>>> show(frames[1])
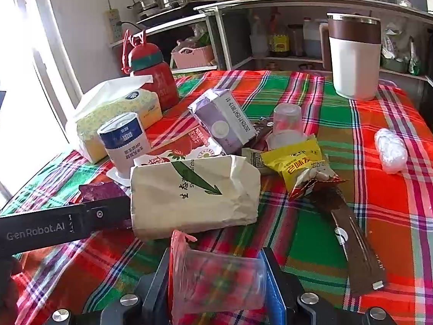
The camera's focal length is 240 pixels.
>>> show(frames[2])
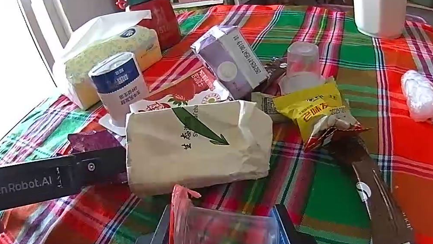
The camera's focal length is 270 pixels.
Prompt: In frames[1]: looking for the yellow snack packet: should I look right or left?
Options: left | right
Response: right

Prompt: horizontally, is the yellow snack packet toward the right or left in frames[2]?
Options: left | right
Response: right

